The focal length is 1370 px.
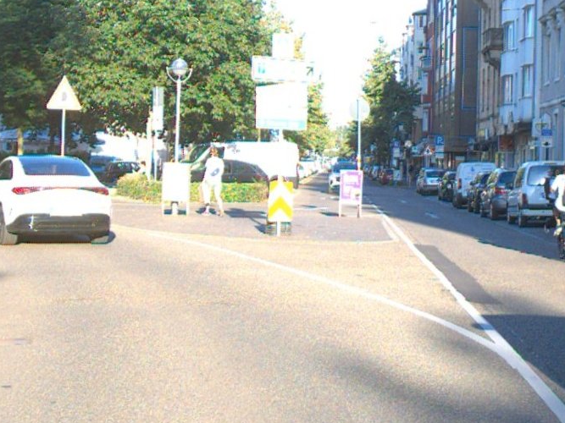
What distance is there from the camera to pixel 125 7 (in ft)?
164

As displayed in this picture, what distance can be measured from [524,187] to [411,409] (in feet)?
97.0

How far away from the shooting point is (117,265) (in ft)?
64.9

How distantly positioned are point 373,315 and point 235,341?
2399 millimetres

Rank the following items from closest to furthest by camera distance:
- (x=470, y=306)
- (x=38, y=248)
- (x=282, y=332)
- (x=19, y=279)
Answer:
(x=282, y=332) < (x=470, y=306) < (x=19, y=279) < (x=38, y=248)

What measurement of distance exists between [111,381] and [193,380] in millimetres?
578

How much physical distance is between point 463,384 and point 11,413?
3177 millimetres

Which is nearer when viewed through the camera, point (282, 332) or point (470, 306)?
point (282, 332)

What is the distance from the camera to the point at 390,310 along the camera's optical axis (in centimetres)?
1440

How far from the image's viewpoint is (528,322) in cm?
1386

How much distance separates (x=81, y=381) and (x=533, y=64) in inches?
2249

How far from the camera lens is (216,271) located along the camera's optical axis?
19.2 metres

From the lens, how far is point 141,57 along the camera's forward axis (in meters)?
48.4

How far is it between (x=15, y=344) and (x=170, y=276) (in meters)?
6.63

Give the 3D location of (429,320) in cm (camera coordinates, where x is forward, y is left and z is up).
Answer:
(1363, -147, -103)

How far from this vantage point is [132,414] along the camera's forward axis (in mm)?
8487

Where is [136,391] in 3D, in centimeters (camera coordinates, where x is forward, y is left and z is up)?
(918, 97, -114)

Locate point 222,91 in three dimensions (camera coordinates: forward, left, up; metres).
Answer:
(51.37, 2.25, 4.30)

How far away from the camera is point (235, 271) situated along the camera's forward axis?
63.1 ft

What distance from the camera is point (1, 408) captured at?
8.73 m

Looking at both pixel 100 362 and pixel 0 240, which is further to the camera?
pixel 0 240

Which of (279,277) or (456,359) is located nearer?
(456,359)

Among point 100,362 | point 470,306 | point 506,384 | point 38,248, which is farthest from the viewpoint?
point 38,248
